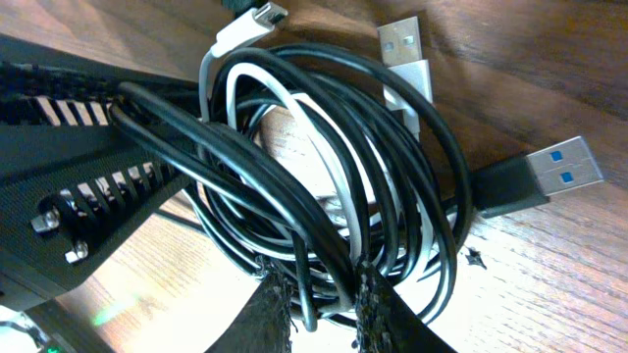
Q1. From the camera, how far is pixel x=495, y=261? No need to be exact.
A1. 0.11 m.

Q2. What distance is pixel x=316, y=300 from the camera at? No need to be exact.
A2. 0.11 m.

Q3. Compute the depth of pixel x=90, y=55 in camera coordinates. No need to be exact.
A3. 0.18 m.

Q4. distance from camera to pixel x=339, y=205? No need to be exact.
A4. 0.13 m.

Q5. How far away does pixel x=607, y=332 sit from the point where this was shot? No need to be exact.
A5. 0.10 m.

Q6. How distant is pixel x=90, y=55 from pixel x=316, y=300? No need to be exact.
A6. 0.18 m.

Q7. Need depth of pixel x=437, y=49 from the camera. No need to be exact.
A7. 0.09 m.

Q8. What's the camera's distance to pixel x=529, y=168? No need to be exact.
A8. 0.09 m.

